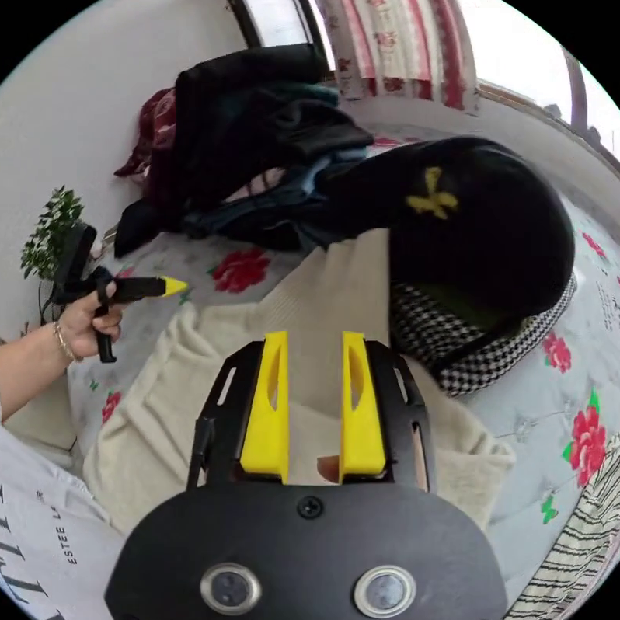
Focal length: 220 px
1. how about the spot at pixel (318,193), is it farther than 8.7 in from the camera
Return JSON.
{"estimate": true}
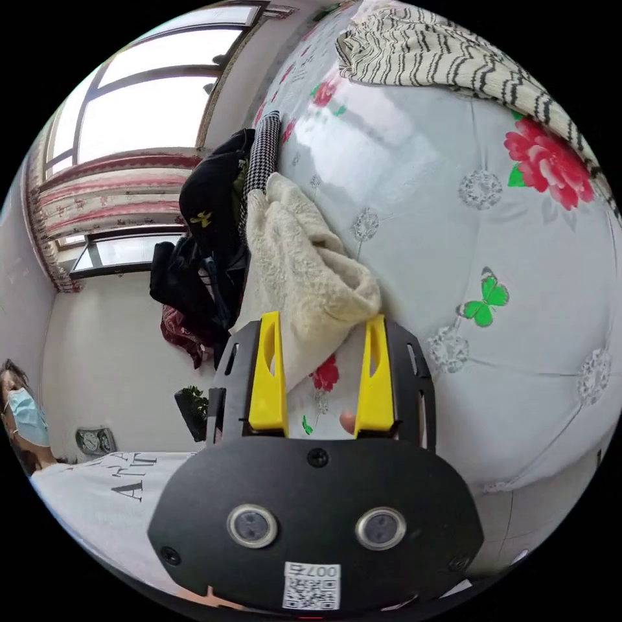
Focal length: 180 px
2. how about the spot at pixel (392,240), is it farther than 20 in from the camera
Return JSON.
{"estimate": false}
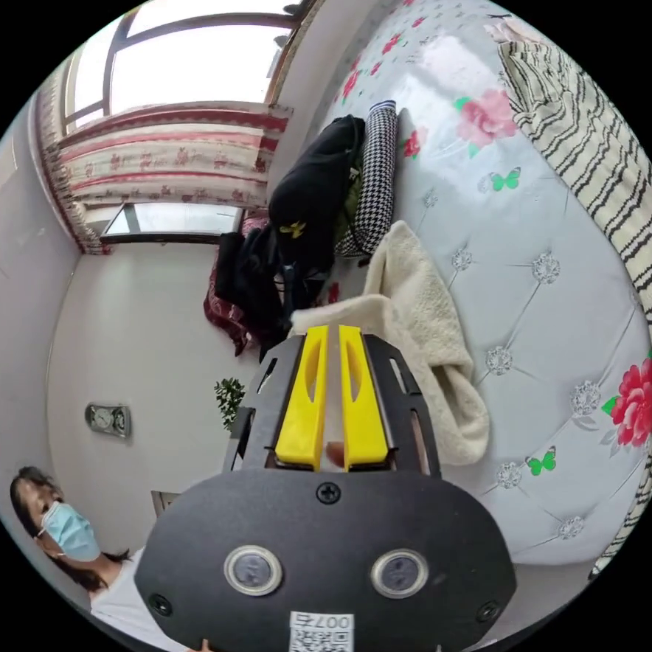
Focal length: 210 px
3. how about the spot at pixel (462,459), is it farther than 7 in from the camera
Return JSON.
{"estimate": true}
